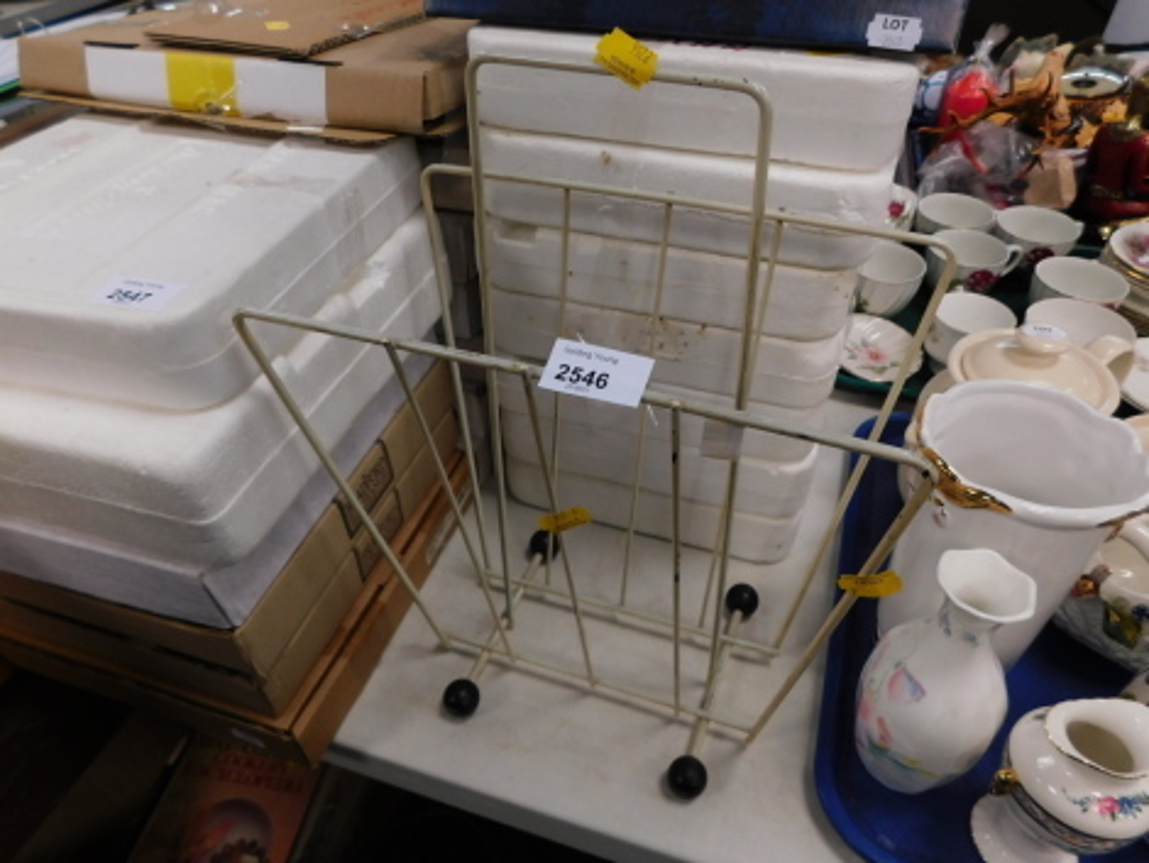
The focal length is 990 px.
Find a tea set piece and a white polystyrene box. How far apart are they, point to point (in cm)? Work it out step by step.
Tea set piece: at (1040, 363), depth: about 77.9 cm
White polystyrene box: at (705, 116), depth: about 66.3 cm
Gap in the image plane: about 31.9 cm
Depth gap = 77.9 - 66.3 = 11.6 cm
Straight-line distance = sqrt(gap in the image plane^2 + depth gap^2) = sqrt(31.9^2 + 11.6^2) = 33.9 cm
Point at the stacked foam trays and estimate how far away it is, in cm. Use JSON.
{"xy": [700, 257], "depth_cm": 71.7}
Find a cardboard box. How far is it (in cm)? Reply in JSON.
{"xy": [262, 81], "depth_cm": 74.9}
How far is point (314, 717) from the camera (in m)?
0.75
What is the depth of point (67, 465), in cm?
61.0
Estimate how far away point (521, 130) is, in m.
0.71
